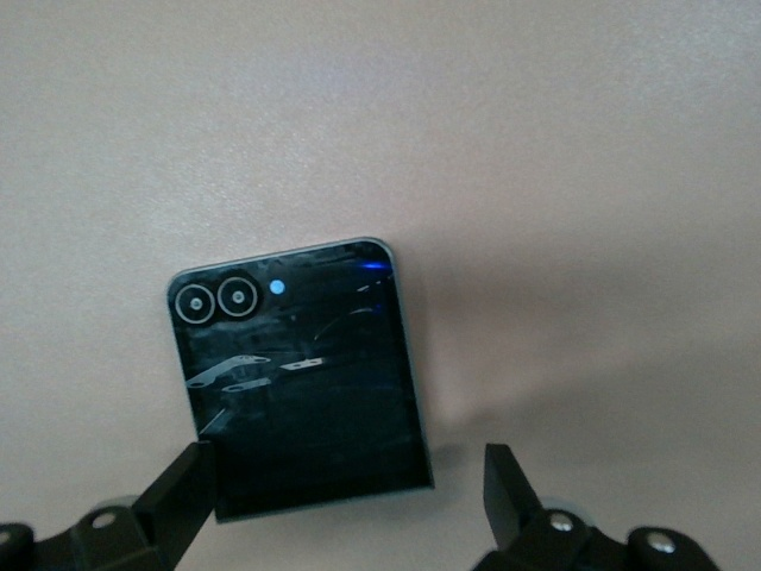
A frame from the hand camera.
> For this image, determine the depth of the phone. Report lengths in centimeters.
14.3
> width of the phone (centimeters)?
7.0
